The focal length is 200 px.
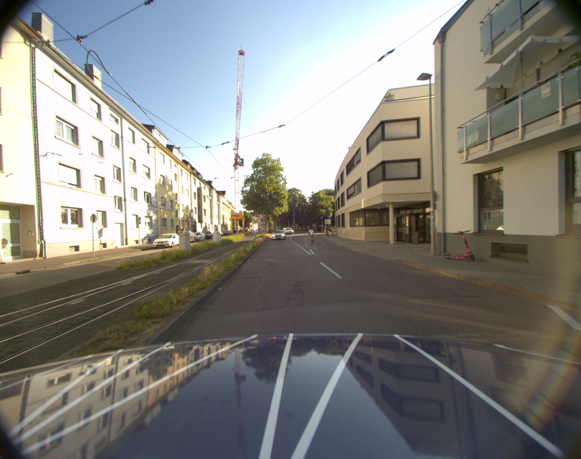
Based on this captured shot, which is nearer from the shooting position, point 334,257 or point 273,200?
point 334,257

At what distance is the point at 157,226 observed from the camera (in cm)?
2678

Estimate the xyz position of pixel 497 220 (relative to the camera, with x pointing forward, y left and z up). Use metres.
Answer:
(7.58, -7.64, 0.41)

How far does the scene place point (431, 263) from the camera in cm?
777

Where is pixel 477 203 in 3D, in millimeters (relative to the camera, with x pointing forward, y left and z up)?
(8119, -7397, 1110)

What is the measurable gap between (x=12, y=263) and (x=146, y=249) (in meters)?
8.69

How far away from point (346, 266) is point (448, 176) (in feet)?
21.4

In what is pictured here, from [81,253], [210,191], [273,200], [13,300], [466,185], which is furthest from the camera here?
[210,191]

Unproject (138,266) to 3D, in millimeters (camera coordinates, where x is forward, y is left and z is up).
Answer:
(8880, 6646, -1499)

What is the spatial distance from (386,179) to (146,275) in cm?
1572

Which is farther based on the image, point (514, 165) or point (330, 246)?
point (330, 246)

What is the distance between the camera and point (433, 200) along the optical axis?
9.73 meters

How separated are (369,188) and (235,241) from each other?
18.9 m

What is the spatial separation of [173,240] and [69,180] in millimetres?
8633

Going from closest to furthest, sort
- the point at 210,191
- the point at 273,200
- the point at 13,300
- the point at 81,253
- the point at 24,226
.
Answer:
1. the point at 13,300
2. the point at 24,226
3. the point at 81,253
4. the point at 273,200
5. the point at 210,191

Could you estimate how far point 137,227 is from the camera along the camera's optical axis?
2251 cm

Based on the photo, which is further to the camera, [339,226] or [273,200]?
[273,200]

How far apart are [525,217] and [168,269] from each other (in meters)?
13.5

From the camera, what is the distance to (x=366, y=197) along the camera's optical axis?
18821mm

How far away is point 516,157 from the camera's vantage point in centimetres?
666

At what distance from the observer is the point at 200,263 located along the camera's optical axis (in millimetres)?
10592

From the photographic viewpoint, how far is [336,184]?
39.5 meters

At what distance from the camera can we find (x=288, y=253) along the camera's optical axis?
12426 millimetres
